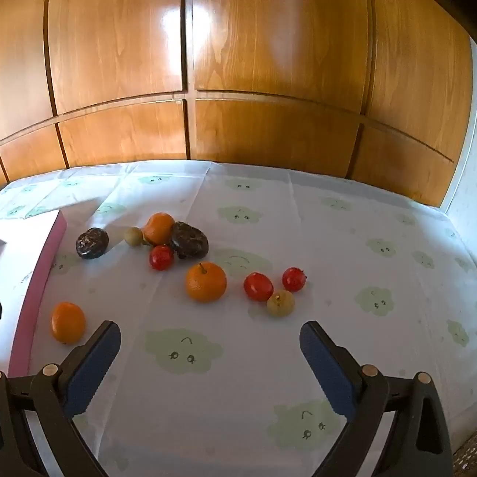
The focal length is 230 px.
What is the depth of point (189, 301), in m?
0.221
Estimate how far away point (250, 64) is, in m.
0.317
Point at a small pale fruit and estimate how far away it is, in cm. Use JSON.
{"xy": [281, 303], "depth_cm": 19.8}
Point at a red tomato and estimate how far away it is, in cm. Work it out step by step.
Pixel: (258, 287)
Edges: (249, 297), (266, 276)
Size in pixels = √((266 - 249)² + (297 - 276)²) = 27 px
Real size ≈ 2.6 cm
Depth = focal length × real size / size in pixels = 230 × 2.6 / 27 = 22.1 cm
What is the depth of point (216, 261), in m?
0.263
